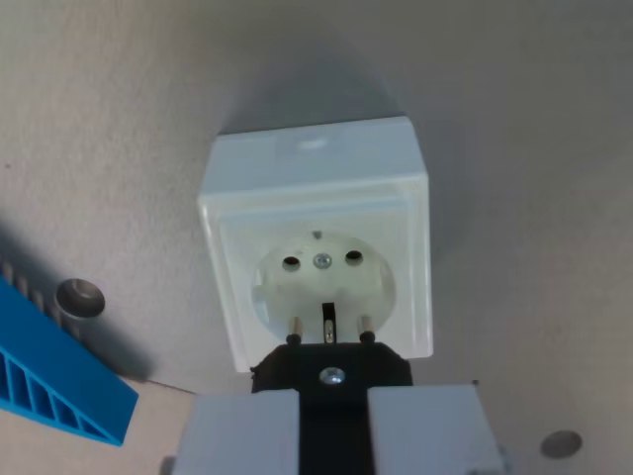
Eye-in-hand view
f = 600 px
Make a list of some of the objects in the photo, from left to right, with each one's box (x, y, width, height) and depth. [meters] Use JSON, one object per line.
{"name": "blue plastic part", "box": [0, 279, 137, 166], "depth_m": 0.207}
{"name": "white power socket", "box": [199, 117, 233, 255], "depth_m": 0.153}

